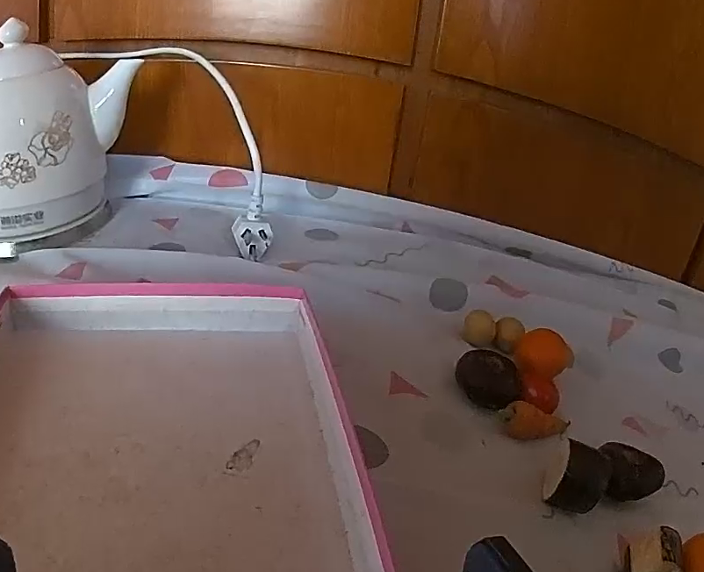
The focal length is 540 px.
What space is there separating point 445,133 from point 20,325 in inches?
16.73

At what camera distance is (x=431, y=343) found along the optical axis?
1.208 ft

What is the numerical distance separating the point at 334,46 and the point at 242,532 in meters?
0.443

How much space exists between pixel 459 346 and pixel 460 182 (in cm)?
23.5

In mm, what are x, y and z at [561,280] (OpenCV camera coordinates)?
(214, -12, 521)

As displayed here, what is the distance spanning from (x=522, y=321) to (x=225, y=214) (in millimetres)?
282

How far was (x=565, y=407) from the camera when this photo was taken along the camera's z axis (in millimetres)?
348

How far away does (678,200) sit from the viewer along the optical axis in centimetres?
54.9

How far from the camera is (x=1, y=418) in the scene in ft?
0.725

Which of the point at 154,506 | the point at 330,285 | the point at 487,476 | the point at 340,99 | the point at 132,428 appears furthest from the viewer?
the point at 340,99

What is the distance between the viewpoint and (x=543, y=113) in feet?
1.700

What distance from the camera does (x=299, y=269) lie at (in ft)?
1.323

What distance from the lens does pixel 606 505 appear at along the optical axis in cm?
26.9

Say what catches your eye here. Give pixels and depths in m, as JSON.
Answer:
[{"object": "glazed ceramic kettle", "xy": [24, 163], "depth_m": 0.352}]

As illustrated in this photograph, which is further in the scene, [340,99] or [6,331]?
[340,99]

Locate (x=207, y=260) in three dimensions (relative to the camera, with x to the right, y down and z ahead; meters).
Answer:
(-0.103, -0.020, 0.379)

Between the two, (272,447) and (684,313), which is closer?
(272,447)

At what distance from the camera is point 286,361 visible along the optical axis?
12.11 inches
